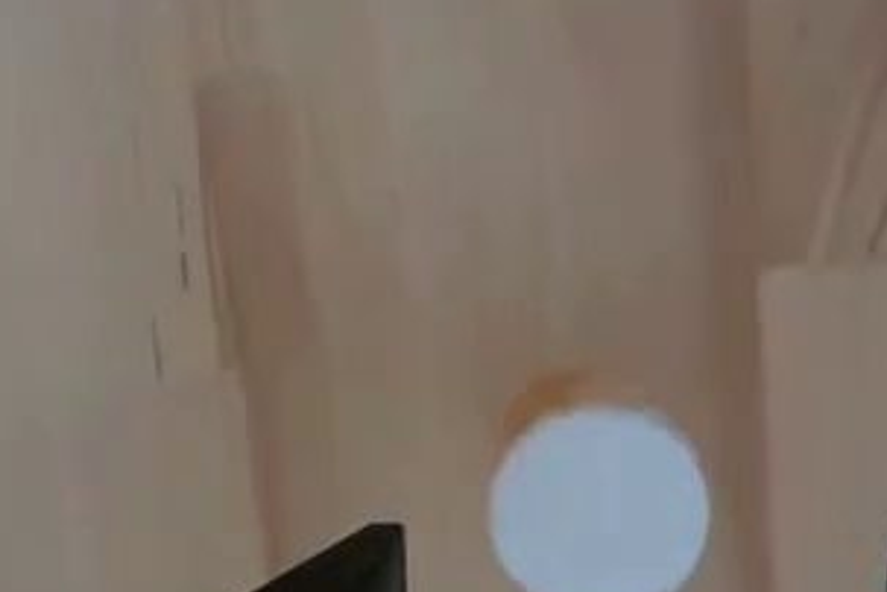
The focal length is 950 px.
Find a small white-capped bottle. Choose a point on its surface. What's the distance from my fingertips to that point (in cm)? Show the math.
Where the fingertips would meet: pixel (667, 580), depth ≈ 11.0 cm
Small white-capped bottle: pixel (601, 505), depth ≈ 19.4 cm
Ahead = object depth - fingertip depth = 19.4 - 11.0 = 8.4 cm
Right of the fingertips ≈ -0.6 cm
Down from the fingertips ≈ 0.0 cm
Distance = √(ahead² + right² + down²) = √(8.4² + (-0.6)² + 0.0²) = 8.4 cm
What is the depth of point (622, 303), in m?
0.25
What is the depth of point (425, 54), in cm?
23.8
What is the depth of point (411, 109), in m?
0.24
